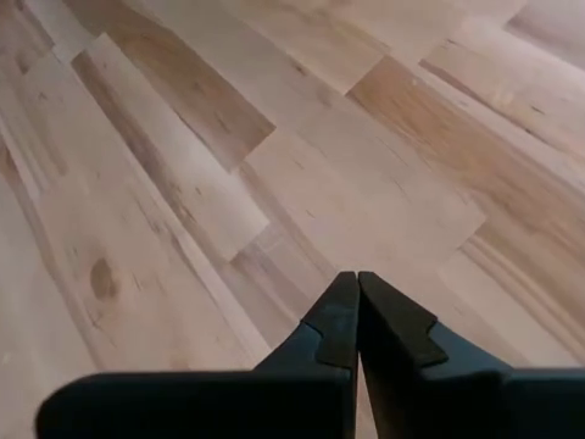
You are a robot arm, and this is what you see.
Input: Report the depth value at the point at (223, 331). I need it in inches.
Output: about 8.8 in
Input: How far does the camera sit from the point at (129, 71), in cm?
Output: about 34.4 cm
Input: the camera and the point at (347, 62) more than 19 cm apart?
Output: yes
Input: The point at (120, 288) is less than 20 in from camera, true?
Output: yes
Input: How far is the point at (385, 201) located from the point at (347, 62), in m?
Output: about 0.105 m
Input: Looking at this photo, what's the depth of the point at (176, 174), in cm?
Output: about 27.9 cm
